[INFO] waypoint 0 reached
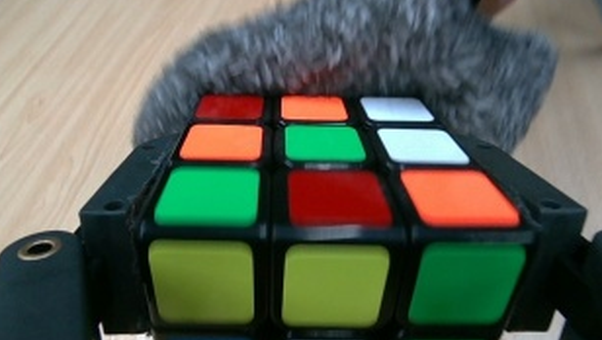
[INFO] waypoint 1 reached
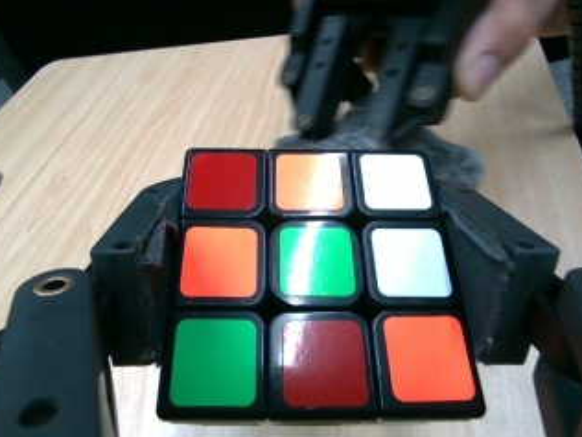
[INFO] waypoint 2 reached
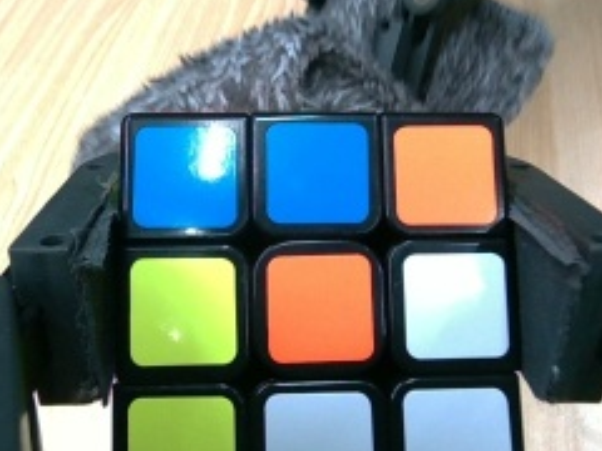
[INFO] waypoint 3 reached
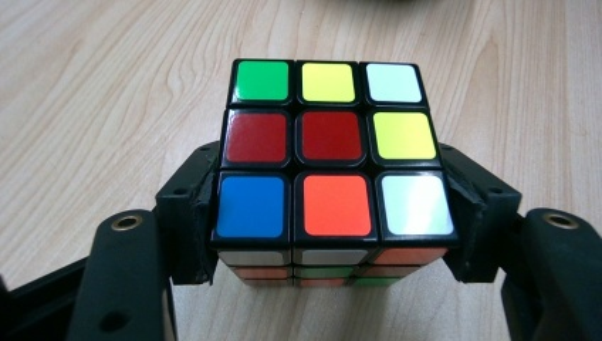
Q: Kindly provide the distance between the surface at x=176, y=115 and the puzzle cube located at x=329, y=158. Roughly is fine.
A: 108 millimetres
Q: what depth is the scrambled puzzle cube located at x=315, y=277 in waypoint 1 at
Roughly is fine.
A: 85 millimetres
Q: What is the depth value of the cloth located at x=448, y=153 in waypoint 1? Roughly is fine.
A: 183 millimetres
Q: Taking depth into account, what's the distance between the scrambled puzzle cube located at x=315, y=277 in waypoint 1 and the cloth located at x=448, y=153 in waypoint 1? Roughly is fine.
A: 125 millimetres
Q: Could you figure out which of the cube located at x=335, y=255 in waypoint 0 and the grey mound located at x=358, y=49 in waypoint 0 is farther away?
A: the grey mound
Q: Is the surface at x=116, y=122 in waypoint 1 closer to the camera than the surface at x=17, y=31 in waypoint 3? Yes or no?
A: no
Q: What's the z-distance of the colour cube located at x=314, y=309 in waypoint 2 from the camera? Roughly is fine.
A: 81 millimetres
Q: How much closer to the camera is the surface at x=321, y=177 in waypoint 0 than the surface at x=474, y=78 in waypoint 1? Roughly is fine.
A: 68 millimetres
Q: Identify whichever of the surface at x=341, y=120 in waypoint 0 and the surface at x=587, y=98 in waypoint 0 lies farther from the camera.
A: the surface at x=587, y=98 in waypoint 0
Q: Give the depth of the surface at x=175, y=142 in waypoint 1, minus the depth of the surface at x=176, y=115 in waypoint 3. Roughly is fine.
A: 213 millimetres
